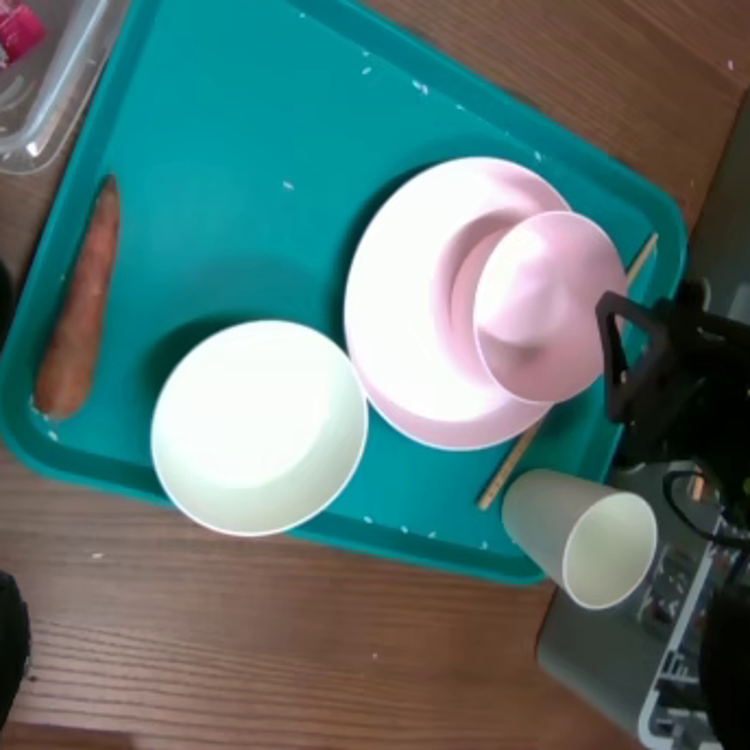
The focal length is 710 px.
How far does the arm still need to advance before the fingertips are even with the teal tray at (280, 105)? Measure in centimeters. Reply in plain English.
Projected onto the approach axis, the distance from the fingertips to the teal tray at (280, 105) comes to 35.2 centimeters.

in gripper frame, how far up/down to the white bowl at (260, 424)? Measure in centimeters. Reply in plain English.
The up/down offset of the white bowl at (260, 424) from the tool axis, in the gripper frame, is 14.0 centimeters down.

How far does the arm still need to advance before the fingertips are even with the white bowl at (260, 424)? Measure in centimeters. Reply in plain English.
Projected onto the approach axis, the distance from the fingertips to the white bowl at (260, 424) comes to 27.9 centimeters.

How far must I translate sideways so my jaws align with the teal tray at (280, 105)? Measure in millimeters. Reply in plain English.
The left-right offset of the teal tray at (280, 105) with respect to the end effector is 49 millimeters left.

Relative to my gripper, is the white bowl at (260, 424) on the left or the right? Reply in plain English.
Relative to the end effector, the white bowl at (260, 424) falls on the left.

